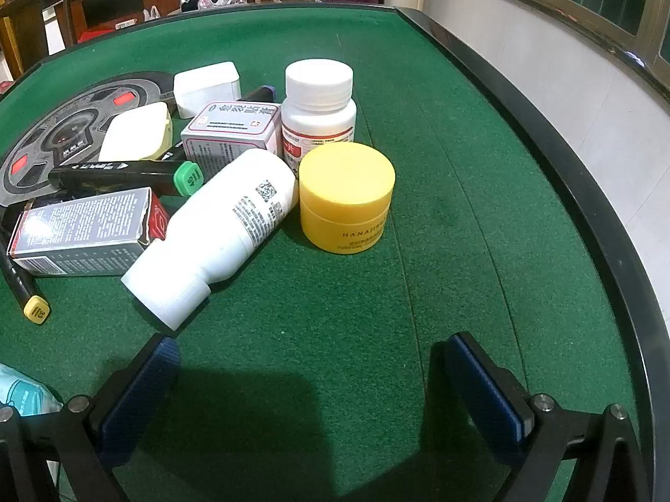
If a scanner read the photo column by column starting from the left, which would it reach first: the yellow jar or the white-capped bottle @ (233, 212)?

The white-capped bottle

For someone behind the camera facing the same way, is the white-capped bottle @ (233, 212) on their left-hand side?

Yes

